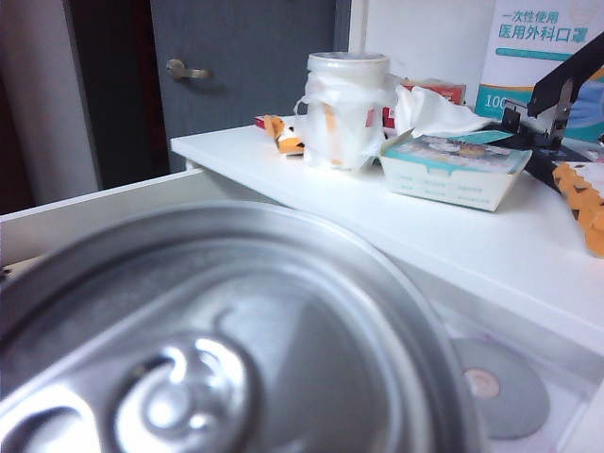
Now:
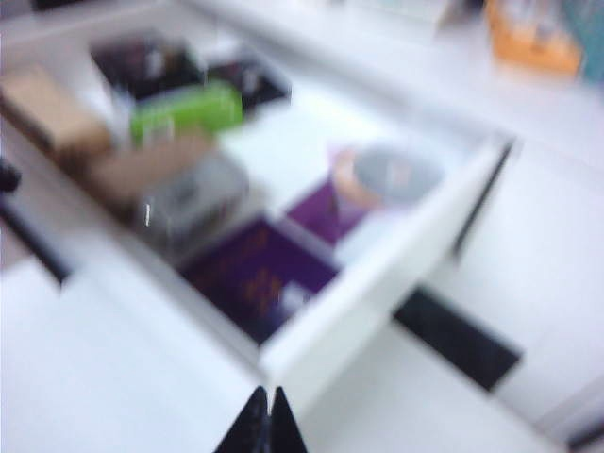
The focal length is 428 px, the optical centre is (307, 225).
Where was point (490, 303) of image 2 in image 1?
out of view
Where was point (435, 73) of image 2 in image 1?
[512, 264]
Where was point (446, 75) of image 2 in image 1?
[529, 268]
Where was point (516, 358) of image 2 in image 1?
out of view
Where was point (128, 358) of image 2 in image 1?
out of view
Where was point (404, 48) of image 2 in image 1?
[463, 231]
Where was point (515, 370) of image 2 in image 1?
out of view
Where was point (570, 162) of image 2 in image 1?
out of view
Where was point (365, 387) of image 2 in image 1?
out of view
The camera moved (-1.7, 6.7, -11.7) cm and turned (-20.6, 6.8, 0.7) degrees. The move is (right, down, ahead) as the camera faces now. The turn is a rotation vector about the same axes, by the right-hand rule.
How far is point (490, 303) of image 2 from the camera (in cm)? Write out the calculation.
Same point in image 1: out of view, so can't triangulate
Depth ≈ 53.4 cm
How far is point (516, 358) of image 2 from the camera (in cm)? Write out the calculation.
Same point in image 1: out of view, so can't triangulate
Depth ≈ 55.4 cm
